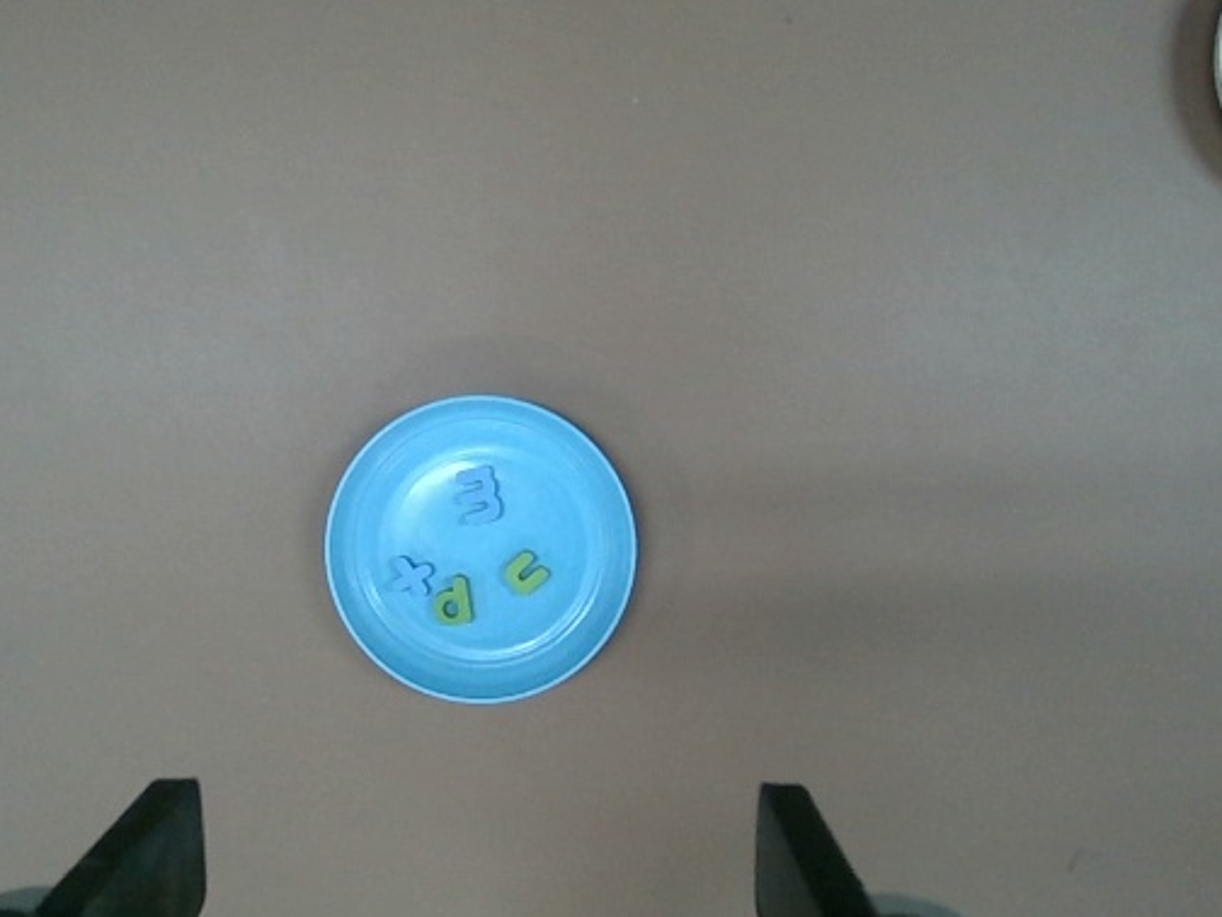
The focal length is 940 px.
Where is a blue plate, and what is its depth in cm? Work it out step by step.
Position in the image: (391, 500)
Opposite edges: (326, 549), (638, 549)
Apparent size = 638 - 326 = 312 px
Physical size ≈ 20.2 cm
Distance = focal length × physical size / apparent size = 940 × 20.2 / 312 = 60.9 cm
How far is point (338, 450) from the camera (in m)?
0.625
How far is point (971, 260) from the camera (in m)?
0.618
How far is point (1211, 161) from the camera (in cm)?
61.2
